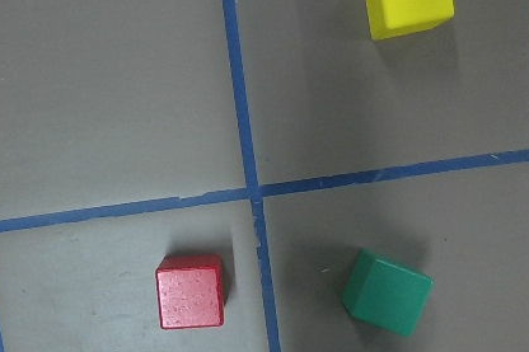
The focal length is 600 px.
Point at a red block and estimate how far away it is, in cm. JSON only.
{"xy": [188, 280], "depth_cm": 45.6}
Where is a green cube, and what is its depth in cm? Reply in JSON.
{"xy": [385, 295], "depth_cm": 44.6}
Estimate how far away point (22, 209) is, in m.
0.493
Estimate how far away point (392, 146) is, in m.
0.477
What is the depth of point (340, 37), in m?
0.461
